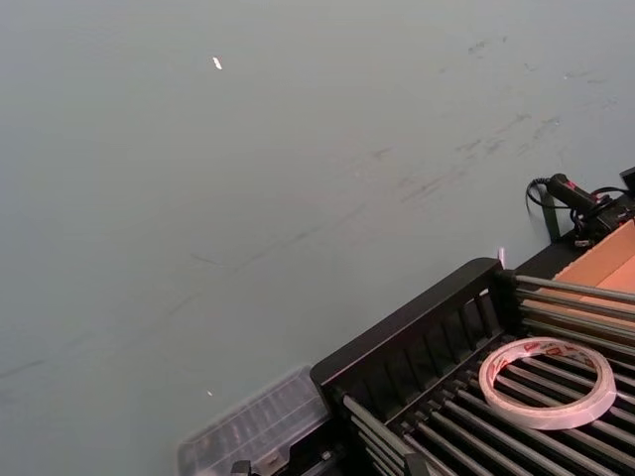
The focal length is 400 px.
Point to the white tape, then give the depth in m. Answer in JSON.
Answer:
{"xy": [546, 381], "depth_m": 0.346}

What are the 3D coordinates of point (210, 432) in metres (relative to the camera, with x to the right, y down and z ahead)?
(-0.123, 0.218, 0.437)

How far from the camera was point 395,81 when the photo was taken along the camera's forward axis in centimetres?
43.5

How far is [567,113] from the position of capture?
0.573 m

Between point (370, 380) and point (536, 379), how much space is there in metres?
0.151

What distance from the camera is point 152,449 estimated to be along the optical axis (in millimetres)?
434

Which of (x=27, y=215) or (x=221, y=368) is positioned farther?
(x=221, y=368)

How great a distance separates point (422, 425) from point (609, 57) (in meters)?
0.602

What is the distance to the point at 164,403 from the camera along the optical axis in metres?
0.427

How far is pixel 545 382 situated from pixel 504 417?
51 mm

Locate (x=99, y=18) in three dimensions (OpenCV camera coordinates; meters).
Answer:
(-0.181, -0.180, 0.319)

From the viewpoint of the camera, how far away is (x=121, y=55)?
331 millimetres

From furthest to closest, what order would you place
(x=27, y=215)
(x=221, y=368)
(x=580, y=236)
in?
(x=580, y=236)
(x=221, y=368)
(x=27, y=215)

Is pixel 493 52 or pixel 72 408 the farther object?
pixel 493 52

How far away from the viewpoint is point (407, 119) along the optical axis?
17.92 inches

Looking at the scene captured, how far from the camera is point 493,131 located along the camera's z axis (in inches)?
20.43

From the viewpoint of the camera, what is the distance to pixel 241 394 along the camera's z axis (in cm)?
45.6

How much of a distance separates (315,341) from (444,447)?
18.5cm
